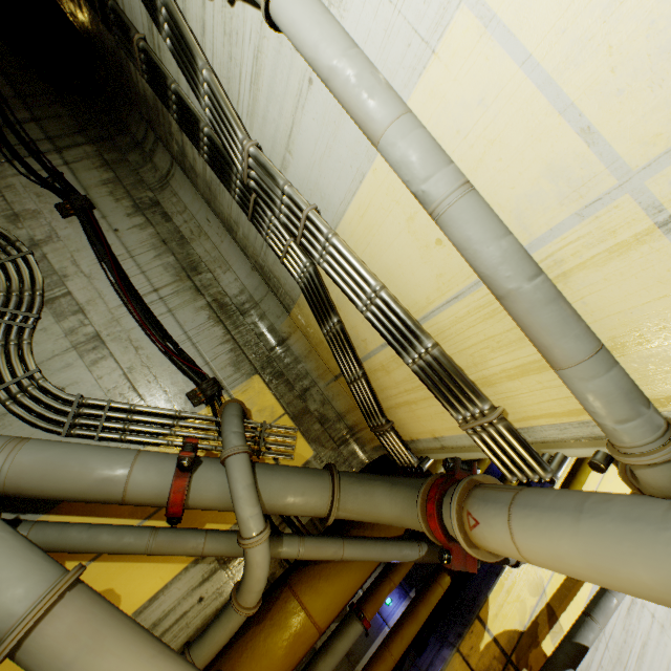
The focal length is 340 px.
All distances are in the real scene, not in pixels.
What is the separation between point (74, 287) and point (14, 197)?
4.74ft

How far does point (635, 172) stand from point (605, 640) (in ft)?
22.5

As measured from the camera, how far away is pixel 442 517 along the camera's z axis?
9.66 ft

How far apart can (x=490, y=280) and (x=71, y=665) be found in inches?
142

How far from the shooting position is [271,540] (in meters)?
3.60

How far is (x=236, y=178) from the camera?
11.5ft

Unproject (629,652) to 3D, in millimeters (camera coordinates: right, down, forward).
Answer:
(4383, 4727, 5000)

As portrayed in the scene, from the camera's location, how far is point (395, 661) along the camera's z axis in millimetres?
3986

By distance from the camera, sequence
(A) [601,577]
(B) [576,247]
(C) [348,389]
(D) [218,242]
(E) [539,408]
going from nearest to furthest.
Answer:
(B) [576,247] → (A) [601,577] → (E) [539,408] → (C) [348,389] → (D) [218,242]

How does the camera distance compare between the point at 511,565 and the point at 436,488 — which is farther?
the point at 511,565

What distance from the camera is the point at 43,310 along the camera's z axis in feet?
12.9

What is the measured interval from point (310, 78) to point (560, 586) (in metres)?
7.03

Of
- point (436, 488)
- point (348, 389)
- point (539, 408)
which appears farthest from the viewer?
point (348, 389)

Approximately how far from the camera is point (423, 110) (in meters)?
1.81

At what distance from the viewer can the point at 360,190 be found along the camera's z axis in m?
2.43

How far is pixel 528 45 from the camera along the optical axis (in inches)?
53.5

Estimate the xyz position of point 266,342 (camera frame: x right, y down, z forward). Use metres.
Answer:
(-0.96, 0.10, 4.70)

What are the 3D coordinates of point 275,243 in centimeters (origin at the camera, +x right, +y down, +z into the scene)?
(-64, -97, 355)

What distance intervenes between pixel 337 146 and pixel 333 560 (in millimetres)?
4228

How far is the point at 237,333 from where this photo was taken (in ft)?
15.2

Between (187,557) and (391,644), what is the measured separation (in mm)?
2676

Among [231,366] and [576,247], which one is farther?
[231,366]

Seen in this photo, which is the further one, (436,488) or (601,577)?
(436,488)
